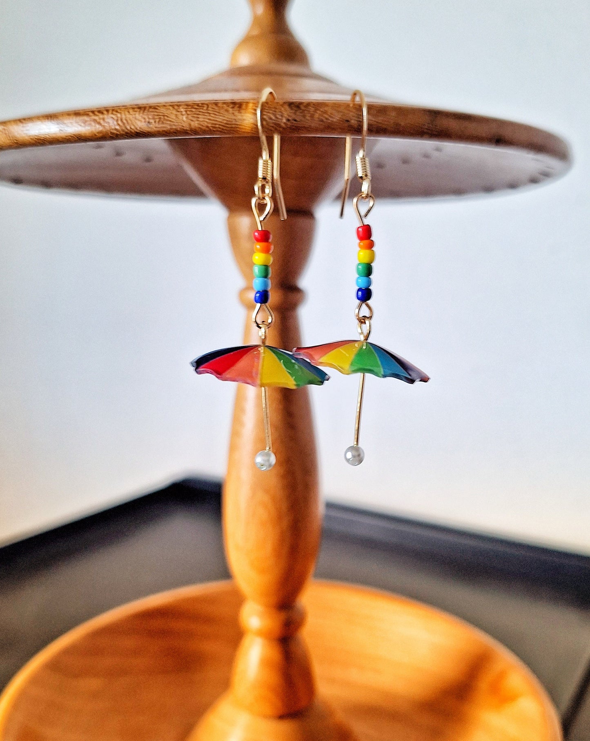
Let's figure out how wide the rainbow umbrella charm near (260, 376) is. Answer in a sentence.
A gripper closing on the rainbow umbrella charm near (260, 376) needs an opening of about 0.019 m.
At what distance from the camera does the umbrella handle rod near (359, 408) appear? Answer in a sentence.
Along the camera's viewing axis, the umbrella handle rod near (359, 408) is 0.176 m out.
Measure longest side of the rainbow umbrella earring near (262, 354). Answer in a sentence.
At its longest, the rainbow umbrella earring near (262, 354) measures roughly 0.066 m.
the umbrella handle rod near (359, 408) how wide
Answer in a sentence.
The width of the umbrella handle rod near (359, 408) is 0.001 m.
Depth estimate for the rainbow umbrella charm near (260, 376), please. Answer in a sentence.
The distance from the camera to the rainbow umbrella charm near (260, 376) is 0.157 m.
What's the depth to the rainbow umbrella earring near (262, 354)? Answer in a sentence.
The scene depth at the rainbow umbrella earring near (262, 354) is 0.165 m.
